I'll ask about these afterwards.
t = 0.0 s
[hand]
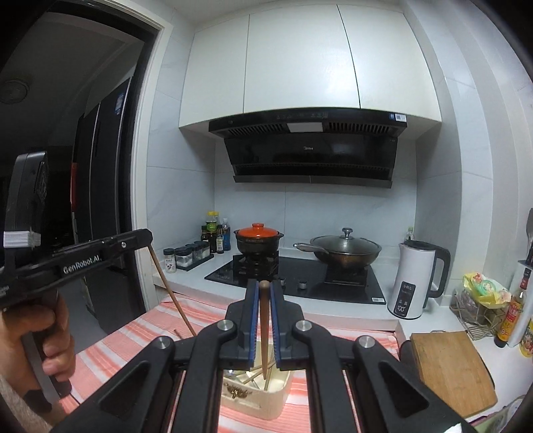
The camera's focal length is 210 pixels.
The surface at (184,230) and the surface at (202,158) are 0.45 m apart.
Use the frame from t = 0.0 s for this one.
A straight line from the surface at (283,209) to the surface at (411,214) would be 0.77 m long.
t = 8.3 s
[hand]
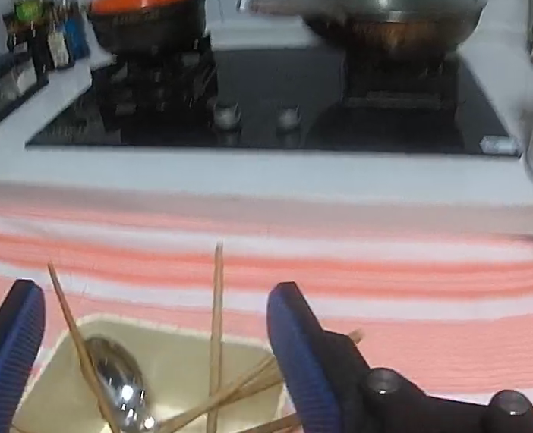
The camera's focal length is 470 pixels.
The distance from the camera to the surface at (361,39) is 0.61 m.
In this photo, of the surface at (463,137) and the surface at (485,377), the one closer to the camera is the surface at (485,377).
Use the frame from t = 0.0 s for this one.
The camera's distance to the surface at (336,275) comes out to 0.83 m.
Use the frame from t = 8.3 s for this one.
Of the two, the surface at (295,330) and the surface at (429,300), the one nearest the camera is the surface at (295,330).
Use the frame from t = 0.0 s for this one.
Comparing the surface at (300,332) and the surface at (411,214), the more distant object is the surface at (411,214).
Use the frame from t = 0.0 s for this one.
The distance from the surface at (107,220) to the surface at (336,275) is 1.18 m.
